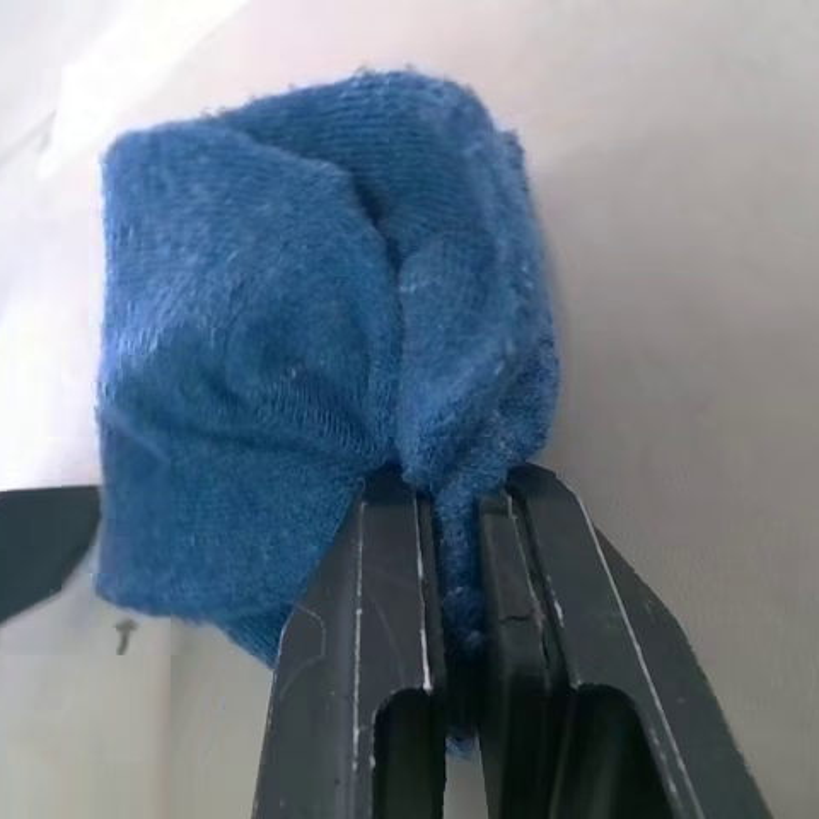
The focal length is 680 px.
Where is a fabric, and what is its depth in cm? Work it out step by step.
Position in the image: (326, 299)
Endpoints: (101, 364), (557, 369)
Apparent size = √((557 - 101)² + (369 - 364)²) = 456 px
Physical size ≈ 6.5 cm
Depth = focal length × physical size / apparent size = 680 × 6.5 / 456 = 9.7 cm
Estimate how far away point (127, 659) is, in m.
0.14
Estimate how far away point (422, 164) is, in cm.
9.0
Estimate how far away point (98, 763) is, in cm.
13.6
